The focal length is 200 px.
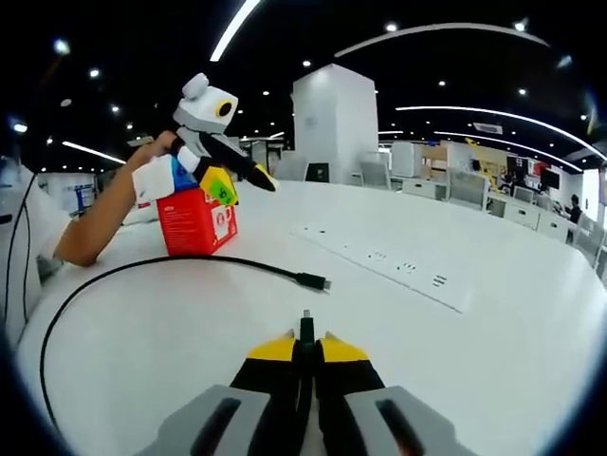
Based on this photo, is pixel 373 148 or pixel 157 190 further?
pixel 373 148

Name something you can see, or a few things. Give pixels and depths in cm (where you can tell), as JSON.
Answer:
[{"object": "red box", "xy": [196, 220], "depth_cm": 23.4}, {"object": "white table", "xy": [493, 362]}, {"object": "white power strip", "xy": [389, 266], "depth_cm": 21.1}, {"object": "black data cable", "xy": [139, 263]}]

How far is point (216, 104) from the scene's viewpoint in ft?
0.627

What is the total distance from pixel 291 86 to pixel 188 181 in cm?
418.6

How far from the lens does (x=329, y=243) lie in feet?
0.909

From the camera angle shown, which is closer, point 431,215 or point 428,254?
point 428,254

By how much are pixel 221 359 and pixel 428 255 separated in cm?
25.6

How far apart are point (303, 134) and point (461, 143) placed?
5.174m

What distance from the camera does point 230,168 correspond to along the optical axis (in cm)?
26.5

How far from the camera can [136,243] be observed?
0.314 meters

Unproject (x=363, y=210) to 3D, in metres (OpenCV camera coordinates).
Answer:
(0.138, -0.072, 0.460)

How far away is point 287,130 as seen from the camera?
15.609 feet

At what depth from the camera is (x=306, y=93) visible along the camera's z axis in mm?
2644

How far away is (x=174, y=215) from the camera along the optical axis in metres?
0.231

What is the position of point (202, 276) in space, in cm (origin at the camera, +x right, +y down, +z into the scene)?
(-11.7, 4.1, 20.3)

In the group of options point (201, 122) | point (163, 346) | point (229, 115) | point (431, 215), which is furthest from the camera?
point (431, 215)

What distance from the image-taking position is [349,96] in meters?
2.368

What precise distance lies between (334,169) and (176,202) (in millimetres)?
2689
